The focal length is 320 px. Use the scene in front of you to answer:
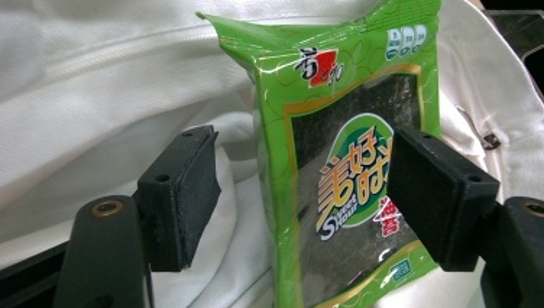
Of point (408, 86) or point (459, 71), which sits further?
point (459, 71)

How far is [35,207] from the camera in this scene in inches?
4.96

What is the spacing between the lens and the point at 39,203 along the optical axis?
12.6cm

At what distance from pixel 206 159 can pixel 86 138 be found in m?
0.05

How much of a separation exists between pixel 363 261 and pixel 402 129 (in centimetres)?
7.2

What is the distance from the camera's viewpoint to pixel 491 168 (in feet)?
0.58

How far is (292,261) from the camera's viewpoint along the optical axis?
0.12 metres

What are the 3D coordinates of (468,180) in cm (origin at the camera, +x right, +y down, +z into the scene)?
(4.7, 0.6, 7.3)

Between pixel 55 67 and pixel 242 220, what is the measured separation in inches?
3.67

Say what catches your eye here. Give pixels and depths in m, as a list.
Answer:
- upright snack packet [346, 156]: 0.124 m

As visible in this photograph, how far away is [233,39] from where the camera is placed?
0.305 ft

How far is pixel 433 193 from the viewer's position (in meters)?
0.08

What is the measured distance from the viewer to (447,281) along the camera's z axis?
173 millimetres

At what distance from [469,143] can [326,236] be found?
4.25 inches

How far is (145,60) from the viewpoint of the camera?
0.380 feet

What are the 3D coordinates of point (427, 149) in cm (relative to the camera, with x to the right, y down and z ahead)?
(4.4, -0.1, 8.7)

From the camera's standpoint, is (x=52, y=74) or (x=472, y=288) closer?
(x=52, y=74)

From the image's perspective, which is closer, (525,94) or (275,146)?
(275,146)
